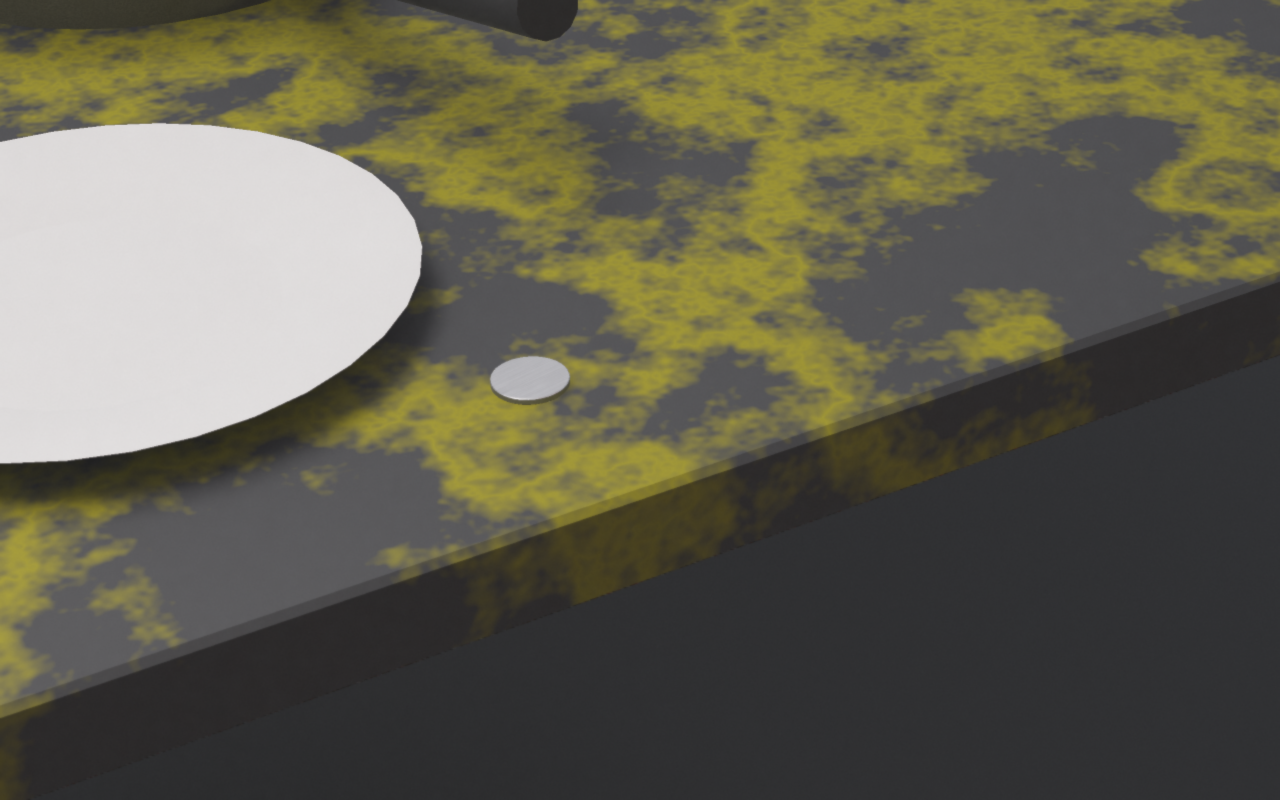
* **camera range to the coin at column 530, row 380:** 27.4 inches.
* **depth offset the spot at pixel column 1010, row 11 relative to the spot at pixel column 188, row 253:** 5.4 inches.
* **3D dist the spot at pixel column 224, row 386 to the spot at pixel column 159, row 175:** 5.1 inches.
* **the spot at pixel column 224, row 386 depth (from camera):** 26.8 inches.
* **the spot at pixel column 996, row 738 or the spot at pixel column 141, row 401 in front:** The spot at pixel column 141, row 401.
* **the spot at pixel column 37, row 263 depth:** 29.7 inches.
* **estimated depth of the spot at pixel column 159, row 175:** 30.9 inches.
